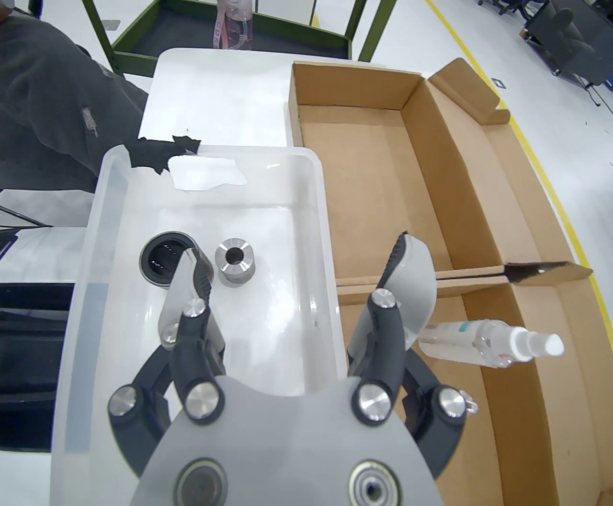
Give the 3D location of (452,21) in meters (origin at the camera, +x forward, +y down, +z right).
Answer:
(1.947, -2.105, 1.473)

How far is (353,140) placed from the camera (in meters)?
0.36

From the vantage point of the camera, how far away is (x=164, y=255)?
0.738ft

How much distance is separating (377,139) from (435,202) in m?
0.14

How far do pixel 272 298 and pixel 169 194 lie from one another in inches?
6.85

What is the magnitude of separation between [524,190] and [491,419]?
1.269 ft

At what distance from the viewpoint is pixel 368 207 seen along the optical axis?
325 mm

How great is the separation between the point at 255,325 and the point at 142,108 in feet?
1.53

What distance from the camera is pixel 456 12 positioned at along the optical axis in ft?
6.73

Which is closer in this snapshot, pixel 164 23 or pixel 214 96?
pixel 214 96

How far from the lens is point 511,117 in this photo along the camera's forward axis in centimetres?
149.9

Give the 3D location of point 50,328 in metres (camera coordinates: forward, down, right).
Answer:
(0.473, 0.191, -0.552)

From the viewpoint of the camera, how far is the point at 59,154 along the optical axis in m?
0.42

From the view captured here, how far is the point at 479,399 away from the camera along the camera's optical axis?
0.25 metres

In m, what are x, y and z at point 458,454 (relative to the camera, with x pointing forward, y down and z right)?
(0.231, 0.237, 0.180)

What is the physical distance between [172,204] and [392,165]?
12.83 inches

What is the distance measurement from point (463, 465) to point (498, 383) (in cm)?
9.9

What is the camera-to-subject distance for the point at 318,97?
0.37 m

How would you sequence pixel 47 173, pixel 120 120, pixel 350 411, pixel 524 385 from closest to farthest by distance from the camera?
pixel 350 411 → pixel 524 385 → pixel 120 120 → pixel 47 173

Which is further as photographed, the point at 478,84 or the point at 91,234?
the point at 478,84

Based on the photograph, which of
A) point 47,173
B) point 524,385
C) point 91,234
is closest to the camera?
point 91,234

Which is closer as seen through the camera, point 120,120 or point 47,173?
point 120,120

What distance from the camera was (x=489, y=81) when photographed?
1627mm
